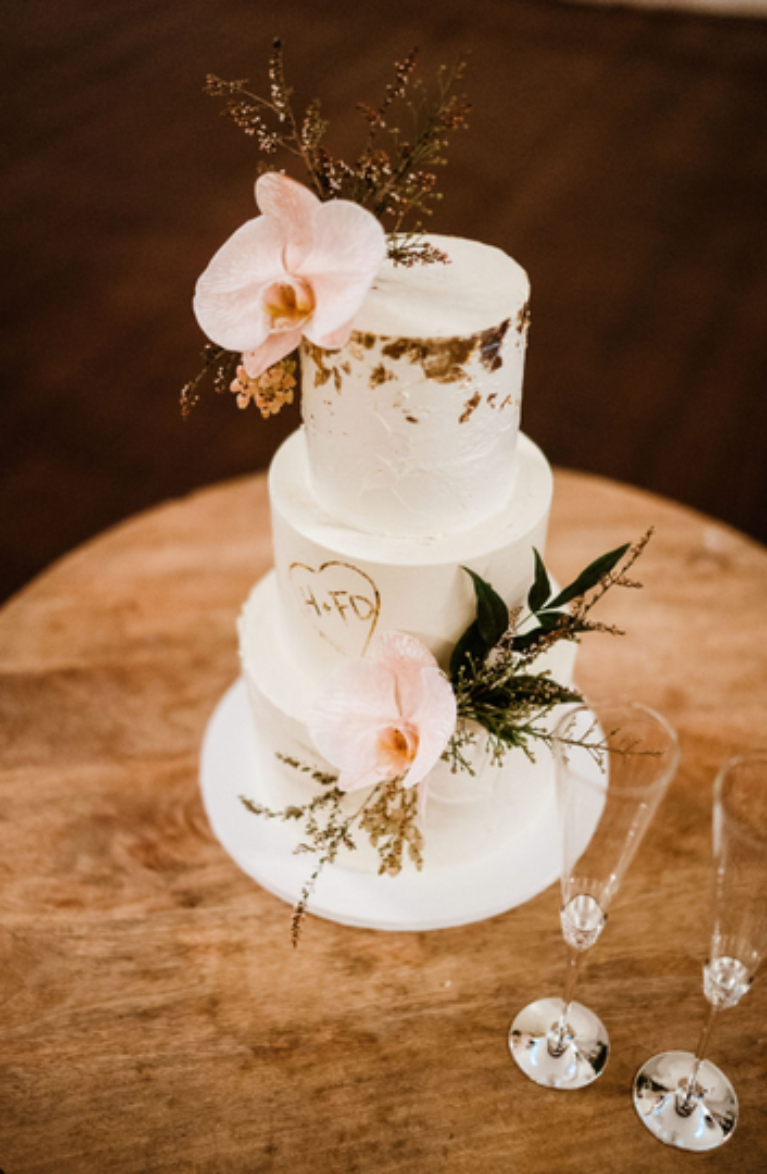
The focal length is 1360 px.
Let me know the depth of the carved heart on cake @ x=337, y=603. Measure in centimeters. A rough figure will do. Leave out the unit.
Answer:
84
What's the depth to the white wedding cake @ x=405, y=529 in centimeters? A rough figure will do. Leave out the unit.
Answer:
83
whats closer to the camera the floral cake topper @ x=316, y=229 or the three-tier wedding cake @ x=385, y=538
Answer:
floral cake topper
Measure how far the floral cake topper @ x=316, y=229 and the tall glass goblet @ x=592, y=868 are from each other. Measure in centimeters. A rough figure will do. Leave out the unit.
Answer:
39
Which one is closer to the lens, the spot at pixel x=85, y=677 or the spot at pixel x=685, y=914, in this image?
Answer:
spot at pixel x=685, y=914
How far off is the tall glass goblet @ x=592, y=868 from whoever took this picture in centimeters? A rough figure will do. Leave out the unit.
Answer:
77
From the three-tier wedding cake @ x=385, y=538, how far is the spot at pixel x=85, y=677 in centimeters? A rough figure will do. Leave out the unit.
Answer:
34
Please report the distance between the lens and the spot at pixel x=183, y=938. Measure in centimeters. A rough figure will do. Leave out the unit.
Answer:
87
